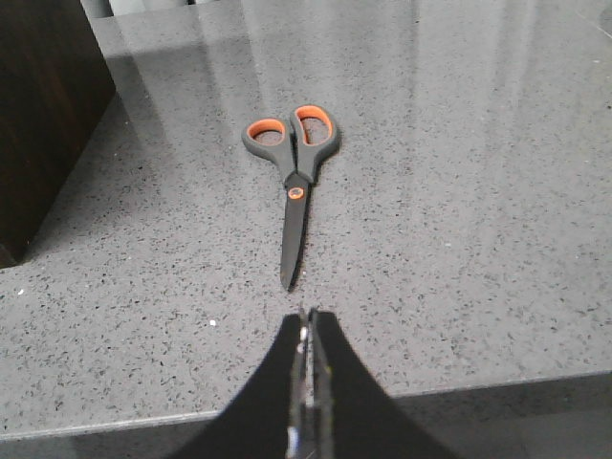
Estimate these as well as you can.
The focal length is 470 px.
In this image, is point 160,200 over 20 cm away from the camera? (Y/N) Y
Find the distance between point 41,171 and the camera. 34.7 cm
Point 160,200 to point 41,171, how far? 8.8 cm
